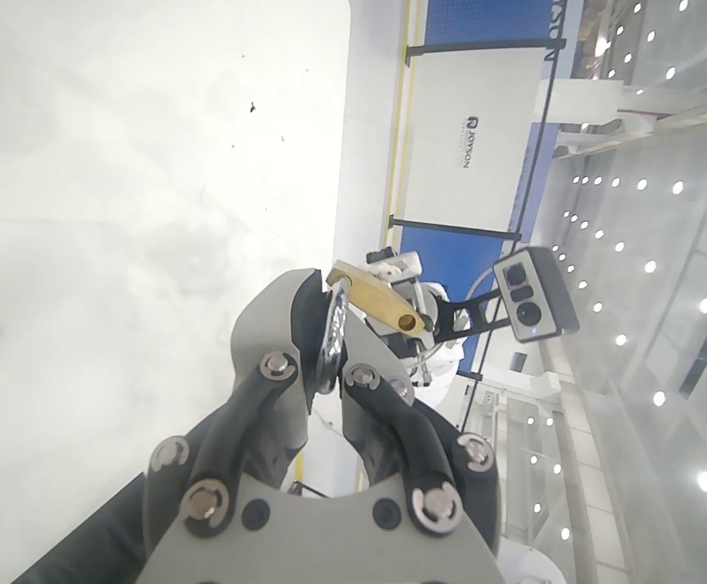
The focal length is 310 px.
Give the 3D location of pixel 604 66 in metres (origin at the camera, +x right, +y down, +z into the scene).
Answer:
(3.919, -3.513, 4.831)

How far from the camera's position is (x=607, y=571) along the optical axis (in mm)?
3474

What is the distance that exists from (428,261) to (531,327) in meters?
3.101

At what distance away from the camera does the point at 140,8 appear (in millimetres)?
226

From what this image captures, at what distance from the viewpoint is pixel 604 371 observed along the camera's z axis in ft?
17.281

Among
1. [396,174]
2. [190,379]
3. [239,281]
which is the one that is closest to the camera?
[190,379]

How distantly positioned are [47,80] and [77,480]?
342 mm

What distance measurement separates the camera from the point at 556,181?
6.305m

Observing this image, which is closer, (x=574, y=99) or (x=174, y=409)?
(x=174, y=409)

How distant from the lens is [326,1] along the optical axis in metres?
0.449

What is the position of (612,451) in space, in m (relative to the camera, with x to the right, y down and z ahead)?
(3.793, 2.317, 4.507)

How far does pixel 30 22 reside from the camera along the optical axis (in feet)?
0.540

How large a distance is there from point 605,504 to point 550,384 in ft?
5.978

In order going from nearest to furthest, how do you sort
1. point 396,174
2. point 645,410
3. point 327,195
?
point 327,195, point 396,174, point 645,410

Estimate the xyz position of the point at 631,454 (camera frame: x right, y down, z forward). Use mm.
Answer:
(3885, 2249, 4259)

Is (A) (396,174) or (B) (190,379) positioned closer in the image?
(B) (190,379)

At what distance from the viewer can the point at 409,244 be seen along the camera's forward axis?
3283mm

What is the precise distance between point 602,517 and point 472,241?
4.227 m

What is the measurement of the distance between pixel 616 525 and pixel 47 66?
6.214 metres

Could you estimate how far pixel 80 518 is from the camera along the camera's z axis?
0.269 m

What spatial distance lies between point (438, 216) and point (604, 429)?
4.517 m

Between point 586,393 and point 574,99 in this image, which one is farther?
point 586,393

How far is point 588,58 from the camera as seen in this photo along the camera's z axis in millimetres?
4732
